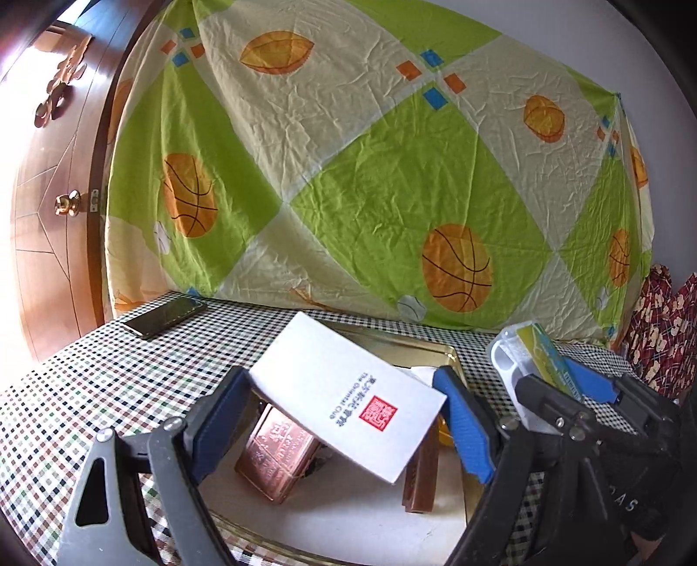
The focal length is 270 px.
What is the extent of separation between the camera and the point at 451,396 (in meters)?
0.091

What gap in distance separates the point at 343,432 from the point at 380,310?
423mm

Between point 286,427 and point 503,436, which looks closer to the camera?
point 503,436

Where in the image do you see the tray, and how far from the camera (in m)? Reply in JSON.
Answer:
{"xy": [449, 353], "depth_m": 0.318}

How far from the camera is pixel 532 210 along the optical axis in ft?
1.317

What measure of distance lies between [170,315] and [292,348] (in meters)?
0.377

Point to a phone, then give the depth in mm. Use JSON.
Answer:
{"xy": [166, 316], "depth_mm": 373}

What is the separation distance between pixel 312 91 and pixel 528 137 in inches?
16.56

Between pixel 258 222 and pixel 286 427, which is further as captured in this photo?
pixel 258 222

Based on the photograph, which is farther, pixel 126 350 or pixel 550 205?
pixel 550 205

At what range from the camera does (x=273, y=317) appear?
18.27 inches

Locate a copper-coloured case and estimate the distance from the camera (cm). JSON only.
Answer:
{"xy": [279, 453], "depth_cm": 14.6}

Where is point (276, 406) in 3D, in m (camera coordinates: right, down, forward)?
(-0.026, 0.044, 0.099)

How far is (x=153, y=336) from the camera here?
1.050ft

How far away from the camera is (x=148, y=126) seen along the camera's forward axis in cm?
35.5

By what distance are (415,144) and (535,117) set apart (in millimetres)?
304

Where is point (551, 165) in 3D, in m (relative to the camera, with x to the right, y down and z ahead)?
(0.438, -0.274, 0.370)

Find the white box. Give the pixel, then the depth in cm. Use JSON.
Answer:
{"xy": [349, 394], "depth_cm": 9.6}

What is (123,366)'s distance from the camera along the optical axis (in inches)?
9.41

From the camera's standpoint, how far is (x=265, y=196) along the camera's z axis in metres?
0.428

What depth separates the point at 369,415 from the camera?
9.0cm
